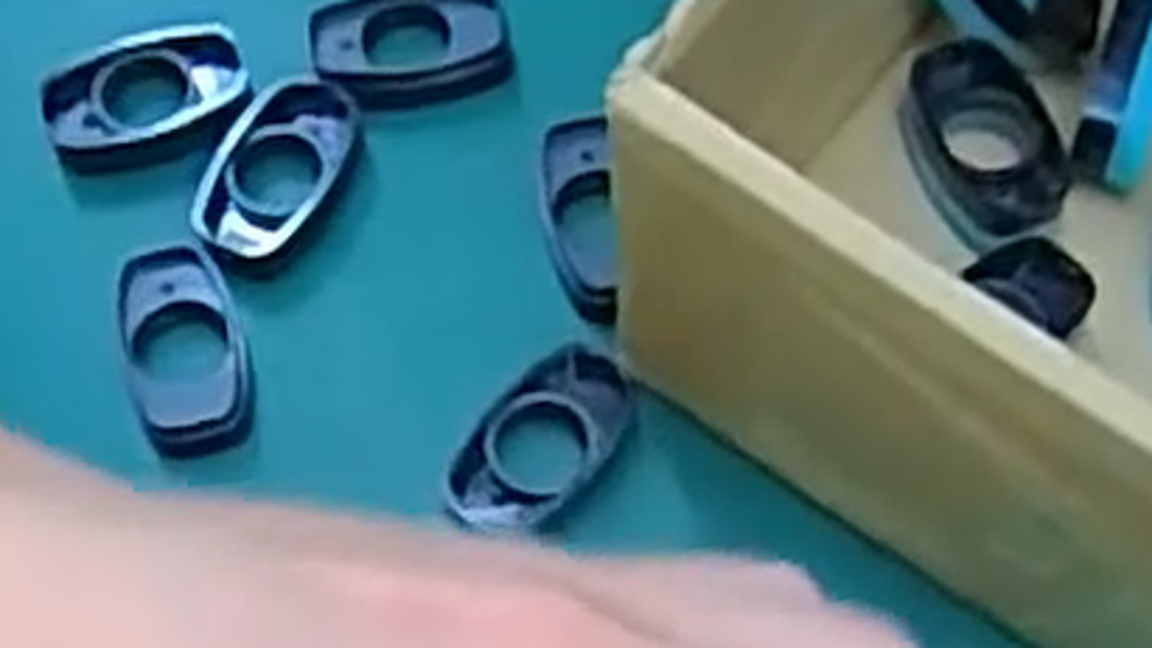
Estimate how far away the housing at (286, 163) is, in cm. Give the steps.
Endpoints: (337, 88), (219, 265)
Actual size ≈ 3.2 cm
Size in pixels = √((337 − 219)² + (265 − 88)²) = 213 px
Focal length ≈ 2030 px
Depth = focal length × actual size ÷ size in pixels = 2030 × 3.2 ÷ 213 = 30.5 cm
